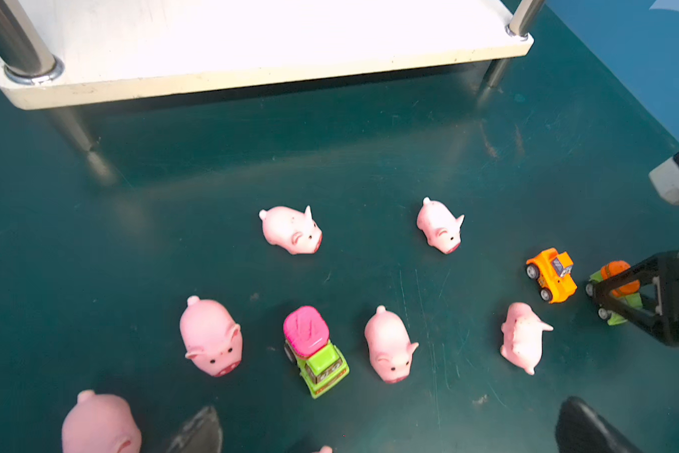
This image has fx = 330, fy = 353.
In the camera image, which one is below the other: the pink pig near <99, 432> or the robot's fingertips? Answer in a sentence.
In the camera image, the pink pig near <99, 432> is below the robot's fingertips.
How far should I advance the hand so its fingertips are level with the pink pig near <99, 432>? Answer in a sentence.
I'd say 5.4 centimetres.
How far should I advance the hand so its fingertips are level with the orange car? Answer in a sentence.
I'd say 19.8 centimetres.
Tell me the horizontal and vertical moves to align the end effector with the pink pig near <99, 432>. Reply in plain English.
Needs 15.1 centimetres left and 8.3 centimetres down to point at the pink pig near <99, 432>.
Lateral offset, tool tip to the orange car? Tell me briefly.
Just about 15.6 centimetres right.
